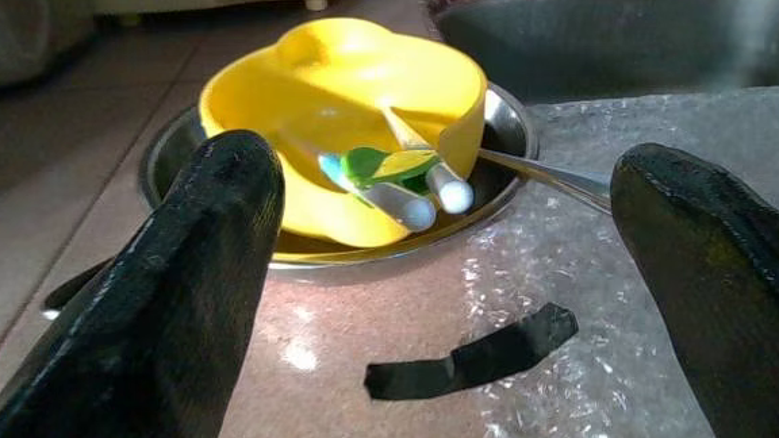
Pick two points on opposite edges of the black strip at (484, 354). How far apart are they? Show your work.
Real span: about 6.3 cm
Edge pixels: (370, 394), (577, 323)
Span in pixels = sqrt((577 - 370)^2 + (394 - 323)^2) = 219 px
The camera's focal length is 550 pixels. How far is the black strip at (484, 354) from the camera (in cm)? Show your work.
Distance = focal length * real span / span in pixels = 550 * 6.3 / 219 = 15.8 cm
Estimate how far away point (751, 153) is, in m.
0.214
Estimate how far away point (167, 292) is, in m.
0.062
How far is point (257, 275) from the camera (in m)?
0.088
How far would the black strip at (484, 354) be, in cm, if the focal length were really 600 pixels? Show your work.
Distance = focal length * real span / span in pixels = 600 * 6.3 / 219 = 17.3 cm
